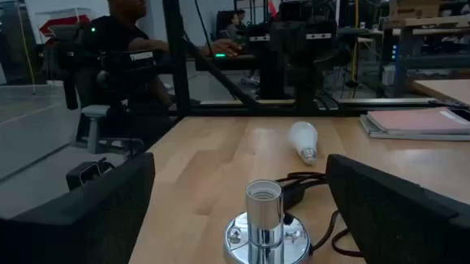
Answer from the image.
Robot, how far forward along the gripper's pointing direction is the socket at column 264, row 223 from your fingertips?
The fingertips would come level with the socket at column 264, row 223 after a forward move of 4.6 inches.

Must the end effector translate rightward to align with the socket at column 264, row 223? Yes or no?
yes

